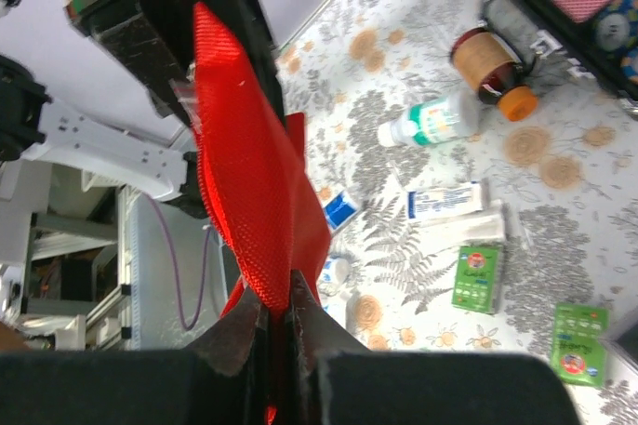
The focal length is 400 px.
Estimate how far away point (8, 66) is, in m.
0.40
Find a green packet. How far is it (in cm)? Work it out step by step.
Pixel: (578, 360)
Endpoints: (576, 384), (582, 305)
Size in pixels = √((582 − 576)² + (384 − 305)²) = 79 px
Physical size ≈ 5.9 cm
Distance = focal length × physical size / size in pixels = 400 × 5.9 / 79 = 29.9 cm
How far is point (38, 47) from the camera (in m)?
0.70
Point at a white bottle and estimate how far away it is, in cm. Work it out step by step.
Pixel: (438, 121)
Endpoints: (378, 142), (480, 107)
Size in pixels = √((480 − 378)² + (142 − 107)²) = 108 px
Physical size ≈ 11.3 cm
Distance = focal length × physical size / size in pixels = 400 × 11.3 / 108 = 41.9 cm
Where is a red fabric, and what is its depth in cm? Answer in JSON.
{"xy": [257, 191], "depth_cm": 11.9}
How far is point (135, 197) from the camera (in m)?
1.08
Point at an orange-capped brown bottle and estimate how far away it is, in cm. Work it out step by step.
Pixel: (490, 69)
Endpoints: (458, 39), (531, 112)
Size in pixels = √((531 − 458)² + (112 − 39)²) = 103 px
Physical size ≈ 10.3 cm
Distance = focal length × physical size / size in pixels = 400 × 10.3 / 103 = 40.0 cm
